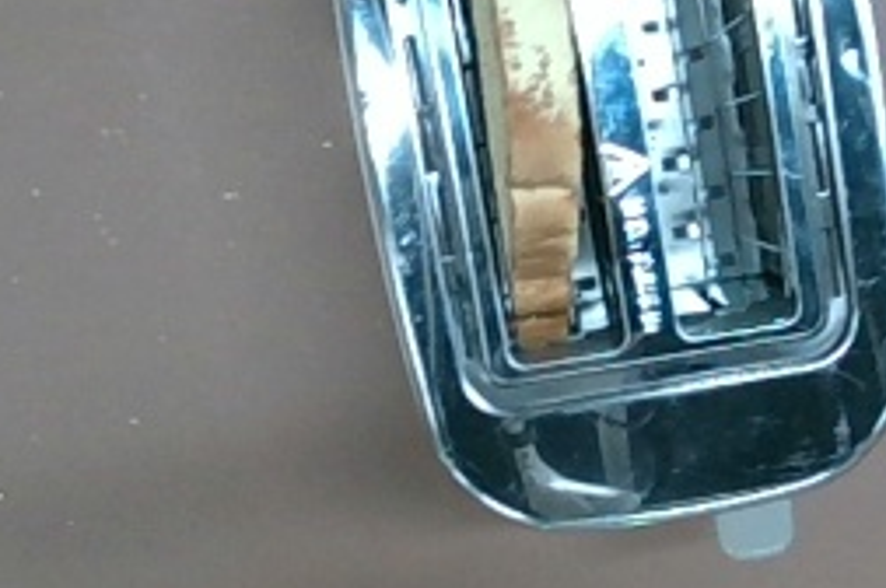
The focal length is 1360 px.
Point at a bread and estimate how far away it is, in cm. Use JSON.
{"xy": [520, 19], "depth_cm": 32.2}
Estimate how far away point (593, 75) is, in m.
0.398
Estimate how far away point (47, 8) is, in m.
0.580
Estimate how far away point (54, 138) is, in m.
0.589
